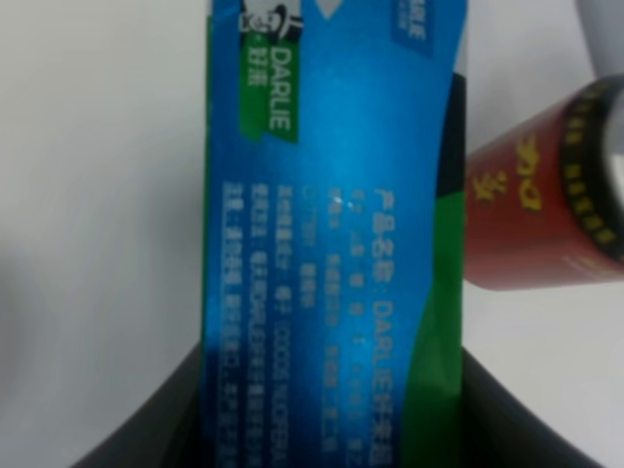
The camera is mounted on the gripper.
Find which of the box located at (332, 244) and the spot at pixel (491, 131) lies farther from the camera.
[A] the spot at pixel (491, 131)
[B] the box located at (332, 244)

A

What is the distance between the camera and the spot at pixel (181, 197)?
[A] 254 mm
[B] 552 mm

A

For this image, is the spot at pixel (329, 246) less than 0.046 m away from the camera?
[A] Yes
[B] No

B

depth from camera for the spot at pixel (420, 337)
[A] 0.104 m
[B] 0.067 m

A

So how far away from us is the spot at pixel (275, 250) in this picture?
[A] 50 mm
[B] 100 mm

B

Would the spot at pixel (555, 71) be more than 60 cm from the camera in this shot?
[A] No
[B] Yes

A

